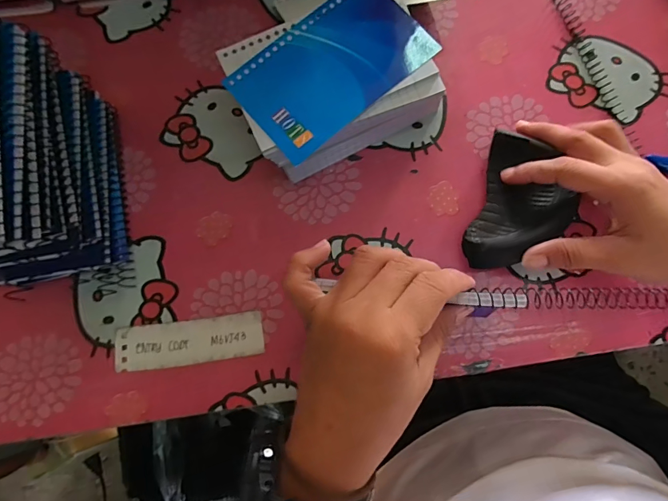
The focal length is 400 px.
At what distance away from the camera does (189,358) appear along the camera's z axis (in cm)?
30.6

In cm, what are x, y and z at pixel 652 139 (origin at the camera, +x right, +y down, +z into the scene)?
(25.4, -8.8, 29.5)

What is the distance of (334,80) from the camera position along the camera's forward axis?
0.892 ft

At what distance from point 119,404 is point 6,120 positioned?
7.61 inches

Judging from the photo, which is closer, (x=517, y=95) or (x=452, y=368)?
(x=452, y=368)

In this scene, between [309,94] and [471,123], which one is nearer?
[309,94]

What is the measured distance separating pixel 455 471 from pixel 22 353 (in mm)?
330

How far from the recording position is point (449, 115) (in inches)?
12.60

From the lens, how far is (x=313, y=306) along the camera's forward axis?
0.216 m

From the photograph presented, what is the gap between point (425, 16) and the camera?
1.108 ft

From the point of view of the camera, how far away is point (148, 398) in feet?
0.993

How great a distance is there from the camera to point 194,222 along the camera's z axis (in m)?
0.324

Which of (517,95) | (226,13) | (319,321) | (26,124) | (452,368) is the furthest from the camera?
(226,13)

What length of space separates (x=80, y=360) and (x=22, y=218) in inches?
4.96

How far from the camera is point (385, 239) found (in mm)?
308

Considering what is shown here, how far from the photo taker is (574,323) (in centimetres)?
27.8

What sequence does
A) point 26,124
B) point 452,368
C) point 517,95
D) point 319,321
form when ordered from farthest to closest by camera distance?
point 517,95
point 452,368
point 26,124
point 319,321

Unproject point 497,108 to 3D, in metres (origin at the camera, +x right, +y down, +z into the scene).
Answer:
(0.135, -0.117, 0.316)

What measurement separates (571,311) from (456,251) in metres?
0.094

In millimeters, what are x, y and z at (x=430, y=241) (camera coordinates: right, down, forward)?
(75, -7, 304)

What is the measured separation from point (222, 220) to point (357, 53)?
159 millimetres

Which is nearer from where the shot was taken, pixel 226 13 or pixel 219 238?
pixel 219 238

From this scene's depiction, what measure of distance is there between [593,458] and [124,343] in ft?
1.166
